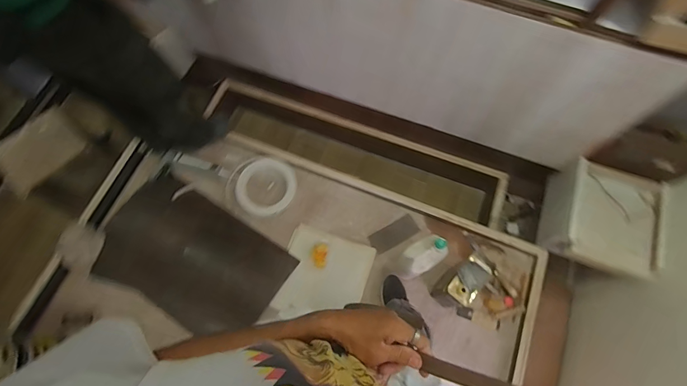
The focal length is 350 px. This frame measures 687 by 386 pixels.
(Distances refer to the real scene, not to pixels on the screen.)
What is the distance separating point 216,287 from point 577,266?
5.511ft

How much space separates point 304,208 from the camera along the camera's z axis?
152.1 centimetres

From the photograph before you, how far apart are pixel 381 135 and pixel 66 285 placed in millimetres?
1524

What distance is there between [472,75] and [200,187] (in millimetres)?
1209

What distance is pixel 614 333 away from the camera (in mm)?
1461

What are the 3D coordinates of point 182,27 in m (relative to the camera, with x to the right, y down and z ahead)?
(-0.768, -0.792, 1.690)

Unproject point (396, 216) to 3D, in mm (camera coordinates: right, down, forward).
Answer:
(226, 99, 1515)

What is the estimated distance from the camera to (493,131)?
4.846 feet

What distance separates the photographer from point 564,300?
175.4 cm

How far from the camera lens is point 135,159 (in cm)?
157.3

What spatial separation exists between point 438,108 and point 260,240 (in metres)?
0.93

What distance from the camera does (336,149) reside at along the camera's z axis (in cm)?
195.5

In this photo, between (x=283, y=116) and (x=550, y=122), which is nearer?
(x=550, y=122)

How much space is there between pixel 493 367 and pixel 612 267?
576 mm

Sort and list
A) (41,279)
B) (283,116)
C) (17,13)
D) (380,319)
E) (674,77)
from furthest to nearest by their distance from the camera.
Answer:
(283,116)
(41,279)
(674,77)
(17,13)
(380,319)

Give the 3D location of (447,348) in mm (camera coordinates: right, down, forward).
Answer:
(412, 619, 1406)

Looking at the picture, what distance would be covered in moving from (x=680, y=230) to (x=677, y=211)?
0.236 ft

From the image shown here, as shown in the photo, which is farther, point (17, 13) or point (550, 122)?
point (550, 122)

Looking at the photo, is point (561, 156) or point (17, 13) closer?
point (17, 13)

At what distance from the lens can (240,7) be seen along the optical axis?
1.44m

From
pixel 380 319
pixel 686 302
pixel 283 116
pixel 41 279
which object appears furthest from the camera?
pixel 283 116

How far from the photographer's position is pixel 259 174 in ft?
5.15

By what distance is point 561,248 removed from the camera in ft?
4.71
